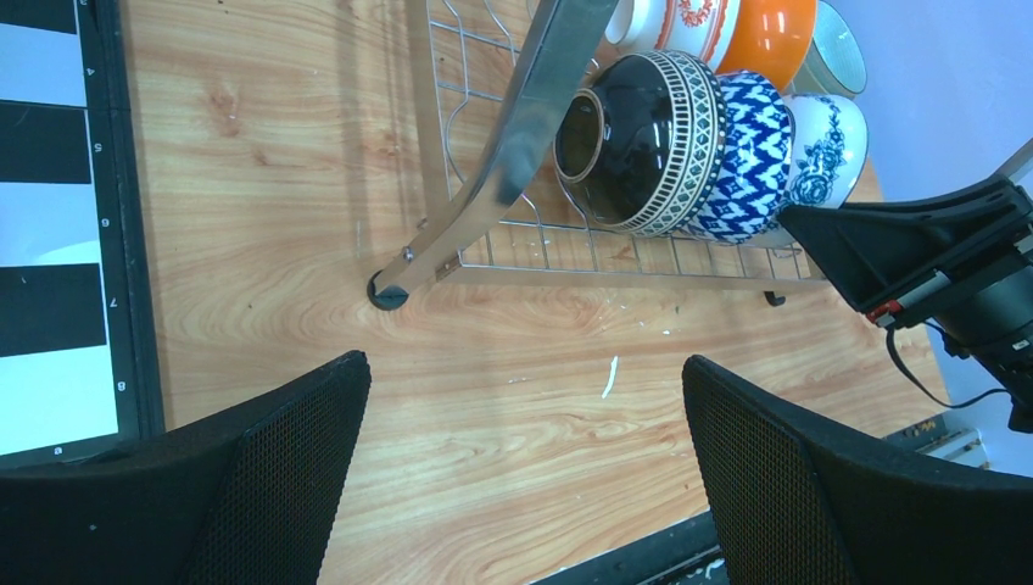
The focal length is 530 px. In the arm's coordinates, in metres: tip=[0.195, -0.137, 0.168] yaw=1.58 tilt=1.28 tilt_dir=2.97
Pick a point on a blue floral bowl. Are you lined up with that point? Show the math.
Blue floral bowl: at (743, 201)
Spot straight below the gripper: (366, 421)
Gap right in the image: about 0.180 m
Gap up in the image: about 0.134 m
Image right, in the arm's axes = (cos(yaw), sin(yaw)) = (cos(1.58), sin(1.58)) = (-0.009, 1.000)
Image up, in the arm's axes = (-sin(yaw), cos(yaw)) = (-1.000, -0.009)
Move = gap right * image right + gap up * image up = 0.180 * (-0.009, 1.000) + 0.134 * (-1.000, -0.009) = (-0.136, 0.179) m
Goal = tip + move = (0.195, -0.137) + (-0.136, 0.179) = (0.059, 0.042) m
Distance to move = sqrt((-0.136)^2 + 0.179^2) = 0.225 m
Lined up (within 0.02 m)? 0.225 >= 0.02, so no
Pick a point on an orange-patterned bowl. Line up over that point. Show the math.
Orange-patterned bowl: at (772, 33)
Spot straight below the gripper: (366, 421)
Gap right in the image: about 0.221 m
Gap up in the image: about 0.278 m
Image right, in the arm's axes = (cos(yaw), sin(yaw)) = (cos(1.58), sin(1.58)) = (-0.009, 1.000)
Image up, in the arm's axes = (-sin(yaw), cos(yaw)) = (-1.000, -0.009)
Move = gap right * image right + gap up * image up = 0.221 * (-0.009, 1.000) + 0.278 * (-1.000, -0.009) = (-0.280, 0.218) m
Goal = tip + move = (0.195, -0.137) + (-0.280, 0.218) = (-0.085, 0.081) m
Distance to move = sqrt((-0.280)^2 + 0.218^2) = 0.355 m
Lined up before the move (within 0.02 m)? 0.355 >= 0.02, so no
